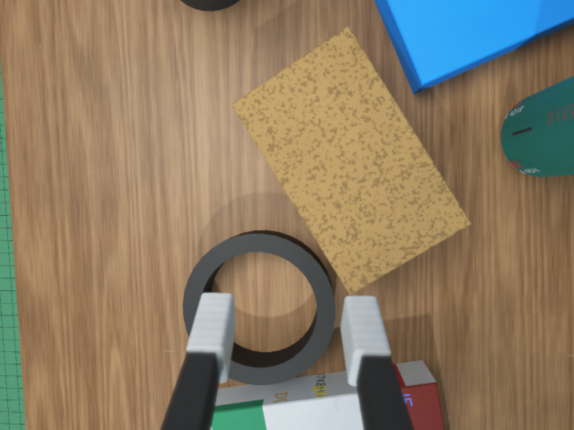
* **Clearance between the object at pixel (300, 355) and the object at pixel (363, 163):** 0.3 inches
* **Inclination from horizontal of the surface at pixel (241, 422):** 0 degrees
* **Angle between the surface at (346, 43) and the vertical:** 90 degrees
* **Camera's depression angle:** 84 degrees
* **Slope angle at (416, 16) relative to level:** 0 degrees
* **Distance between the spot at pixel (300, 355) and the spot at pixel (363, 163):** 5.1 inches
